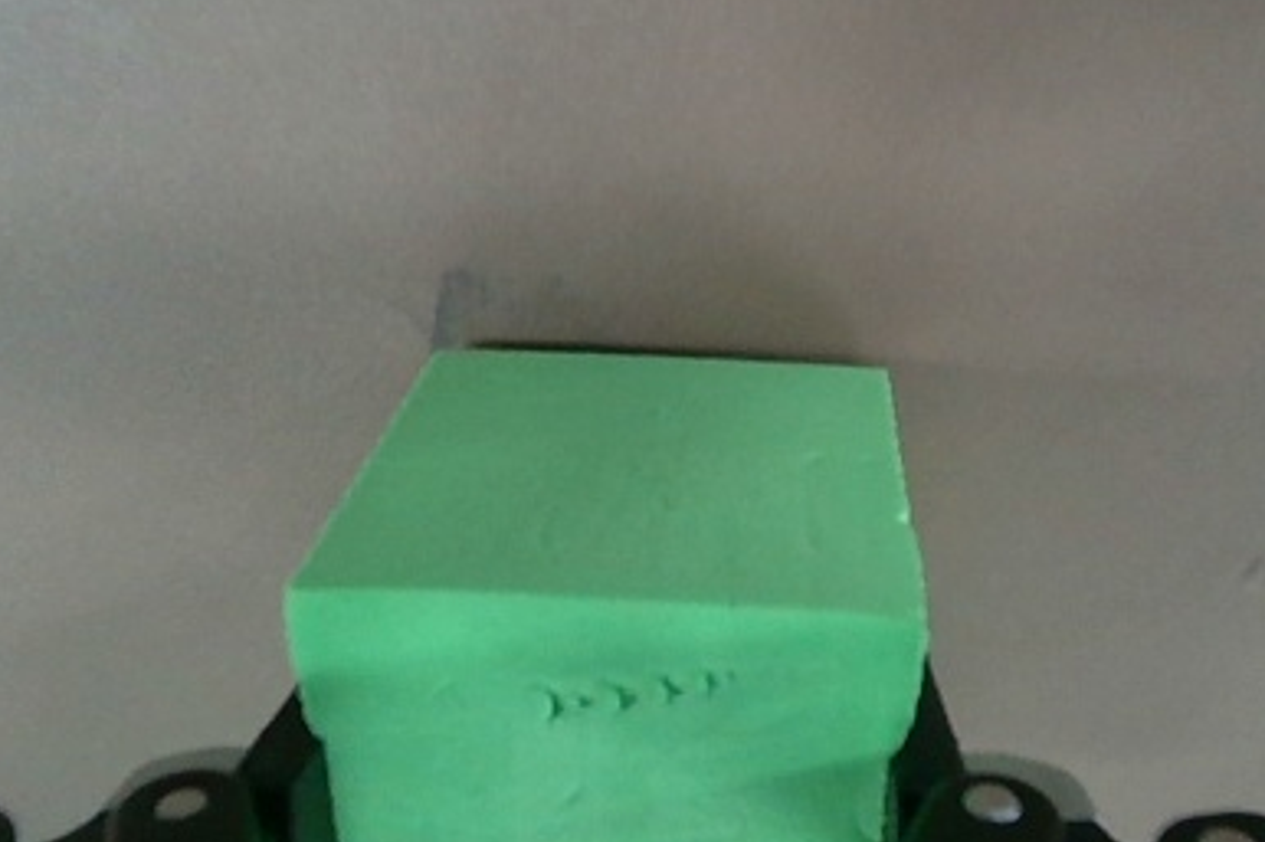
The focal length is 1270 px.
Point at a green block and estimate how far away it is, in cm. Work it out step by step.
Pixel: (611, 604)
Edge pixels: (303, 686), (915, 686)
Apparent span = 915 - 303 = 612 px
Real span ≈ 5.9 cm
Depth = focal length * real span / apparent span = 1270 * 5.9 / 612 = 12.2 cm
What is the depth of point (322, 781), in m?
0.13
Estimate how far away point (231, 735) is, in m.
0.20
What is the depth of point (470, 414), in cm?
15.4
